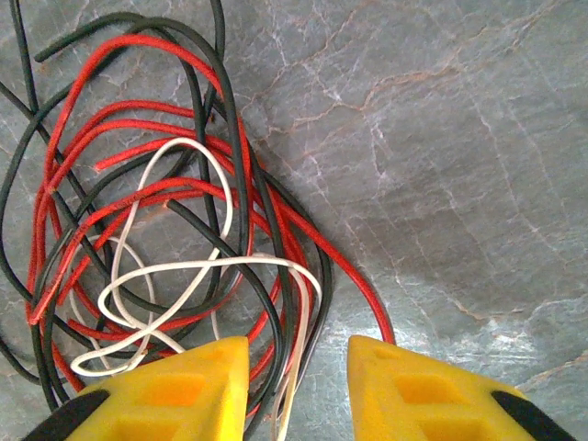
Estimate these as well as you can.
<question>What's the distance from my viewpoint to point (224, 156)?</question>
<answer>Approximately 12.7 cm</answer>
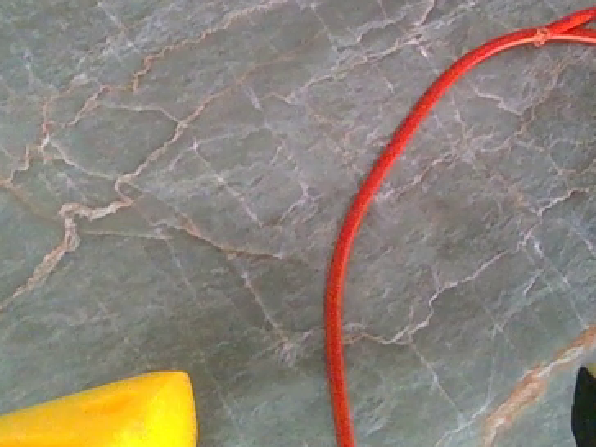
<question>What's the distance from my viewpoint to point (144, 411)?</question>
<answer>Approximately 8.3 cm</answer>
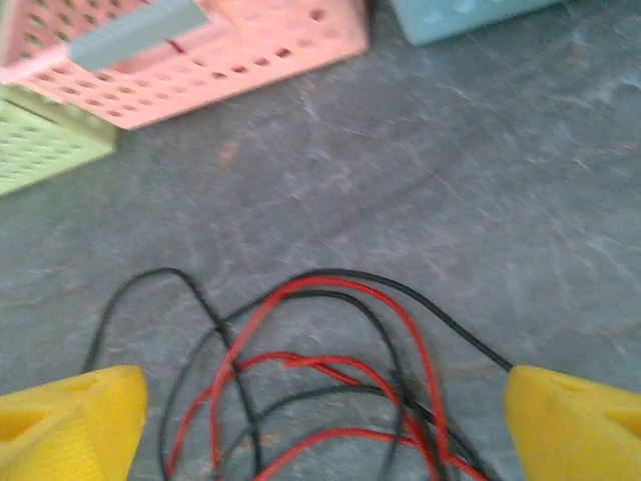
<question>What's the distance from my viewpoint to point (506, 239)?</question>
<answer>Approximately 17.1 cm</answer>
